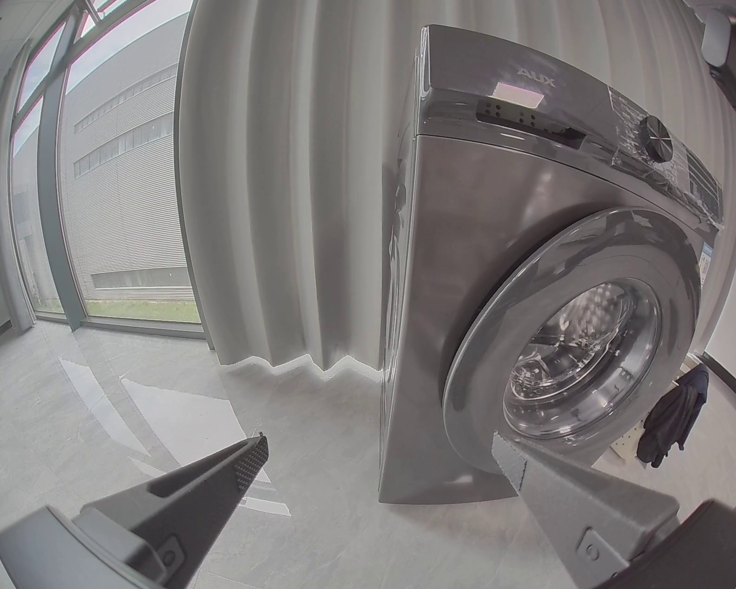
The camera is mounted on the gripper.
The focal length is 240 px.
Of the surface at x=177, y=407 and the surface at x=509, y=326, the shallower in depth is the surface at x=509, y=326.
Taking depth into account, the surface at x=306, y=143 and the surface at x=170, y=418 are 1.011 metres apart.
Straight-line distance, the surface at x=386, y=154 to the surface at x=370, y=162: 0.053 metres.
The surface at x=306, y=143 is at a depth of 0.639 metres.
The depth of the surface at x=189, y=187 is 0.670 metres.
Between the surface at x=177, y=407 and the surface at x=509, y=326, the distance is 1.046 metres.
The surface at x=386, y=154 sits 0.636 metres from the camera.
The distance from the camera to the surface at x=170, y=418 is 0.648 metres.
